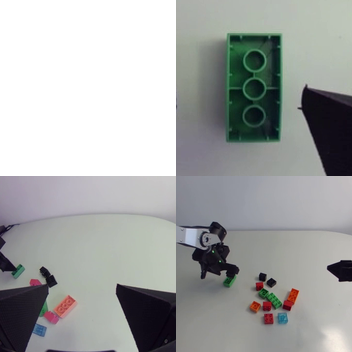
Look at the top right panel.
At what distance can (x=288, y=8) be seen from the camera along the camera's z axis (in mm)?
152

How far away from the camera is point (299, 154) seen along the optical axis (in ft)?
0.536

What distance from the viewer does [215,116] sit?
6.08 inches

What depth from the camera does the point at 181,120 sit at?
0.501ft

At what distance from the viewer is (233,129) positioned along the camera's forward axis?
0.137m

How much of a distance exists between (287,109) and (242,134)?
0.122 ft

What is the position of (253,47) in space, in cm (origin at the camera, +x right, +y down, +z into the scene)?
(-0.6, -2.3, 13.4)

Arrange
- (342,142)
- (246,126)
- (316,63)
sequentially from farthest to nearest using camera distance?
(316,63), (246,126), (342,142)

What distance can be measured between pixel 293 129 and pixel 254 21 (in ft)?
0.258

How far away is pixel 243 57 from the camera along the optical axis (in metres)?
0.131

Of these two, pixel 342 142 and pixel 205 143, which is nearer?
pixel 342 142

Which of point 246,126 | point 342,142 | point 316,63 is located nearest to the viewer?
point 342,142

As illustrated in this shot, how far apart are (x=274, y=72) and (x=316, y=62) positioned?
0.038 meters

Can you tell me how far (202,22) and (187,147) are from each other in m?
0.087

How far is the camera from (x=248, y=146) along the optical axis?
0.521ft

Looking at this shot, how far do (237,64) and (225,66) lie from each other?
0.021 metres

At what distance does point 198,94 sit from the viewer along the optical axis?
0.498 ft

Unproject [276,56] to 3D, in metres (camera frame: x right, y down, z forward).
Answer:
(0.008, -0.018, 0.135)

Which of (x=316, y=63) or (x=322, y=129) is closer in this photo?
(x=322, y=129)

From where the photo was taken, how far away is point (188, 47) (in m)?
0.148

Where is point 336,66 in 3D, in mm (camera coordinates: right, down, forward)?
(50, -13, 160)

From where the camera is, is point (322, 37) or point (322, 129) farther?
point (322, 37)
